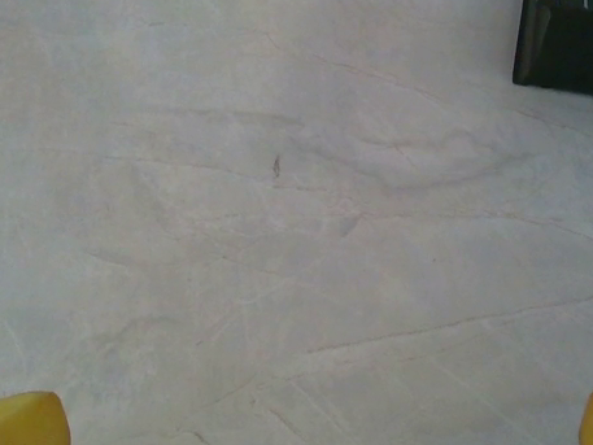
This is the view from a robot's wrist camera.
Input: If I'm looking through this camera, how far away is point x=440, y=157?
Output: around 0.211 m
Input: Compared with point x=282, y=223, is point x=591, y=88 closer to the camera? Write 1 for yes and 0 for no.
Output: 0
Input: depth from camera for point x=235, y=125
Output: around 0.230 m
